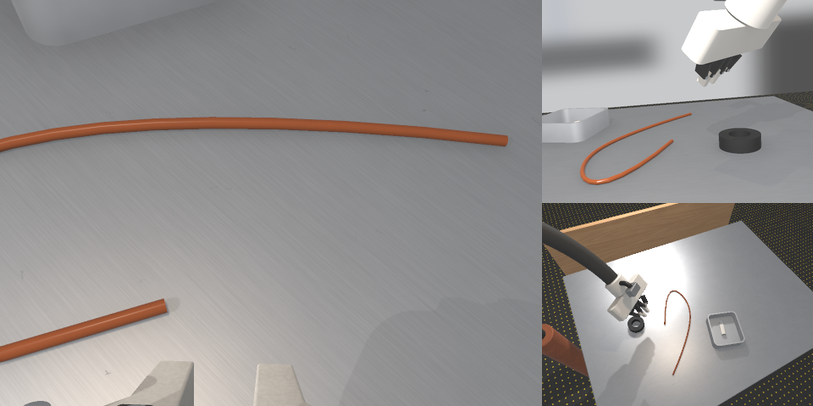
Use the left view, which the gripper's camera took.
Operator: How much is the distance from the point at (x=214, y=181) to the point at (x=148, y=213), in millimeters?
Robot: 33 millimeters or so.
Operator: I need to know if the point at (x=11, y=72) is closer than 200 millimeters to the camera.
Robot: no
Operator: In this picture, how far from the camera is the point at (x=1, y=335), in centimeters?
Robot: Maybe 20.3 centimeters.
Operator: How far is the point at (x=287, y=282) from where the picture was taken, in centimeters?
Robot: The camera is 22.4 centimeters from the point at (x=287, y=282).
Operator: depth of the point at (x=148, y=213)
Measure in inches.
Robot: It's roughly 9.3 inches from the lens.
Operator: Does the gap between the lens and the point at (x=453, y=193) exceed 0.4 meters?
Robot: no
